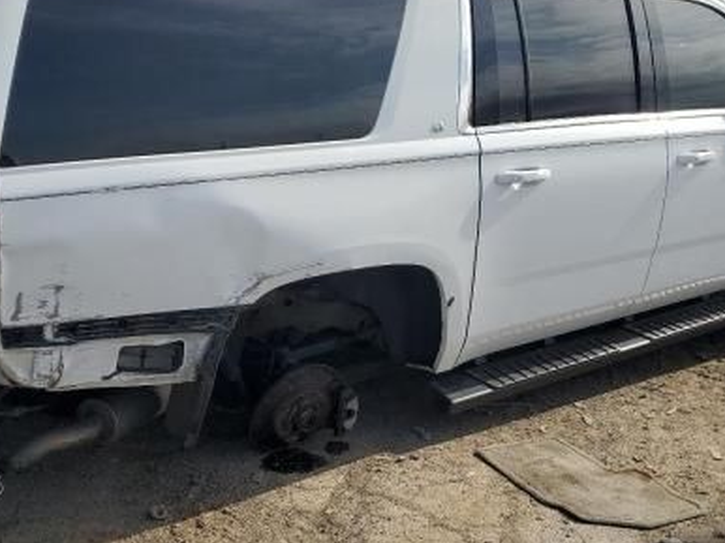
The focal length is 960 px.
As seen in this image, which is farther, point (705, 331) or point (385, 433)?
point (705, 331)

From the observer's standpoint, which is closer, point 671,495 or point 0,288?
point 0,288

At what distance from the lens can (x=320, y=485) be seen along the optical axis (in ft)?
12.2

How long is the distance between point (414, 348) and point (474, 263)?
1.43 feet

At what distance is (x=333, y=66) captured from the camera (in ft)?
10.9

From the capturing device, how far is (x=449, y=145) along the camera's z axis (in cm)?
357

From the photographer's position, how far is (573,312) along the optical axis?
14.1ft

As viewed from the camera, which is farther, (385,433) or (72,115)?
(385,433)

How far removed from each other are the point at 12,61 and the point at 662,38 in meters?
3.01

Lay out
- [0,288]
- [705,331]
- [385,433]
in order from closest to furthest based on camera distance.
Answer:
[0,288]
[385,433]
[705,331]

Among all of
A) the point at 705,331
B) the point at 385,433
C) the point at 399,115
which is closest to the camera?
the point at 399,115

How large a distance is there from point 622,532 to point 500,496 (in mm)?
465

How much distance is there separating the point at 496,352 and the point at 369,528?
3.81ft

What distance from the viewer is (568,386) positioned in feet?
15.8

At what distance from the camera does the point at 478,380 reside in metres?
4.08

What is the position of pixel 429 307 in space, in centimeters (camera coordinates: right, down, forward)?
(26, 14, 380)

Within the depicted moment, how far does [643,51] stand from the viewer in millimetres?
4354

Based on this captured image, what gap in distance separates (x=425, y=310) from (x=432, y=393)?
1.31 ft

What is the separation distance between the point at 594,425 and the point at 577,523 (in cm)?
90

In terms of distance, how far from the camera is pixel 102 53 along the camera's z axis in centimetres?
281

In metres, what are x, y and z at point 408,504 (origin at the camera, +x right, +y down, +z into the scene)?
(0.17, 0.88, 3.64)

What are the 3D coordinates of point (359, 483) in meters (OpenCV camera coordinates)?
(-0.01, 0.83, 3.76)

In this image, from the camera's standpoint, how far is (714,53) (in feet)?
15.6
